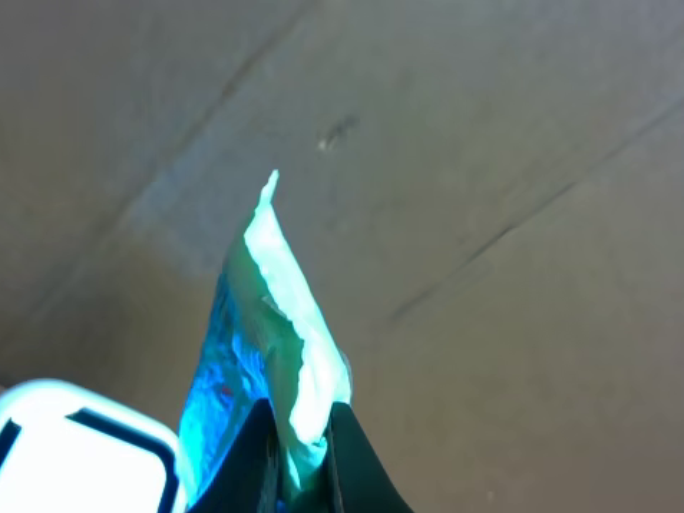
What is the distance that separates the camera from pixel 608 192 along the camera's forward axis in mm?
230

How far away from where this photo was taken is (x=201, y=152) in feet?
0.653

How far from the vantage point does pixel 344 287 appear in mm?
243

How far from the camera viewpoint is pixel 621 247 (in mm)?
247

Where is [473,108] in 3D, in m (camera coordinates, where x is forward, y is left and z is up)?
(0.202, -0.056, 0.063)

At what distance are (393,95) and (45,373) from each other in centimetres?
23.9

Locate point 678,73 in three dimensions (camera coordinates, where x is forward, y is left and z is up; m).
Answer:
(0.204, -0.141, 0.077)

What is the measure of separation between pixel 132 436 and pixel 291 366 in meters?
0.122

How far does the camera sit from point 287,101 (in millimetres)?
192

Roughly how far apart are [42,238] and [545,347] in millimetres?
278

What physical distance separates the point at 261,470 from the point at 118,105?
0.172 metres

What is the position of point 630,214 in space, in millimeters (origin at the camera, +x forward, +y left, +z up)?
(237, -141, 21)

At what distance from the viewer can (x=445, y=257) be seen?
240 mm

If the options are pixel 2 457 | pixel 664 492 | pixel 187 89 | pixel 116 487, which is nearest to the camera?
pixel 2 457

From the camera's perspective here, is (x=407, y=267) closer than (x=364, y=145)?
No

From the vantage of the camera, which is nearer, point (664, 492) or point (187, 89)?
point (187, 89)

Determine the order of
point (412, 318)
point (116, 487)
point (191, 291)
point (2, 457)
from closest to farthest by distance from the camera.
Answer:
point (2, 457) < point (116, 487) < point (191, 291) < point (412, 318)

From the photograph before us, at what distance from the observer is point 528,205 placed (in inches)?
9.02

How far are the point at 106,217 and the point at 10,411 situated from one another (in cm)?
9.3

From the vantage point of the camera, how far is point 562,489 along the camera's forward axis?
360 millimetres

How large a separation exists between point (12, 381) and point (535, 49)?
0.306 meters

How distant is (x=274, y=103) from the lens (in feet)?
0.630

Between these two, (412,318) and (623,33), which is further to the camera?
(412,318)
